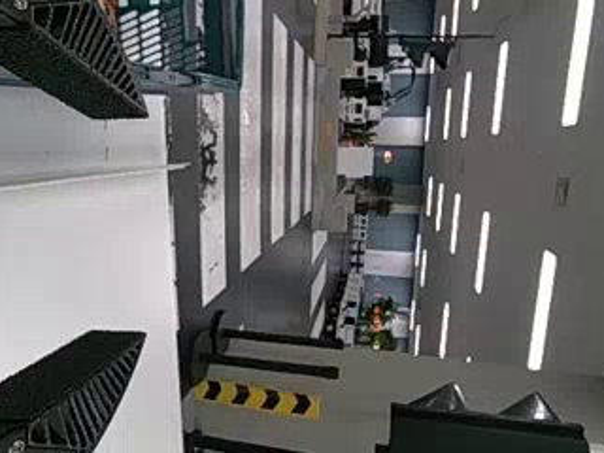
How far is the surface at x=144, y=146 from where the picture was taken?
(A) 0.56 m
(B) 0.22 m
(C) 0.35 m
A
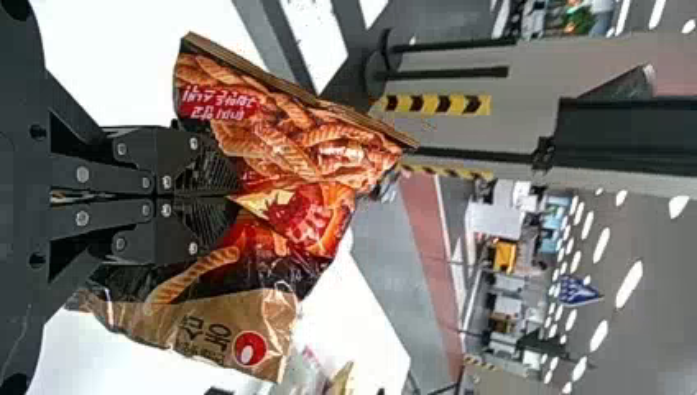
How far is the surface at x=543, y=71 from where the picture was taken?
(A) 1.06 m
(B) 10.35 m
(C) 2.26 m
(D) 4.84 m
C
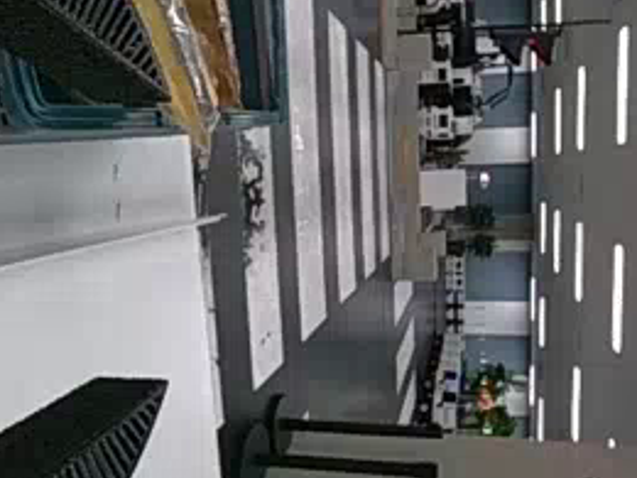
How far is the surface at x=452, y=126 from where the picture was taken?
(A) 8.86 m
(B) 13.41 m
A
